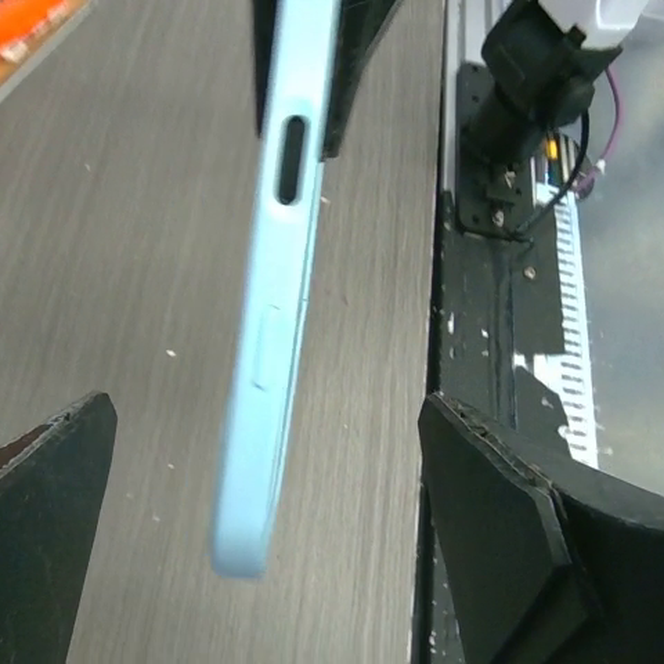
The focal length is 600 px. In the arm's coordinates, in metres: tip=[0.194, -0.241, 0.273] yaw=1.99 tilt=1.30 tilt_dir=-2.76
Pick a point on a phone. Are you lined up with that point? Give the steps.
Phone: at (256, 425)
Going straight down, the gripper lands at: (274, 406)
Offset right in the image ≈ -0.006 m
Offset up in the image ≈ -0.011 m
Image right, in the arm's axes = (cos(yaw), sin(yaw)) = (cos(1.99), sin(1.99)) = (-0.407, 0.913)
Image up, in the arm's axes = (-sin(yaw), cos(yaw)) = (-0.913, -0.407)
Move = offset right · image right + offset up · image up = -0.006 · (-0.407, 0.913) + (-0.011) · (-0.913, -0.407) = (0.012, -0.001) m
Target = tip + move = (0.194, -0.241) + (0.012, -0.001) = (0.206, -0.242) m
Length of the move = √(0.012² + (-0.001)²) = 0.012 m
Lined up (within 0.02 m)? 0.012 < 0.02, so yes
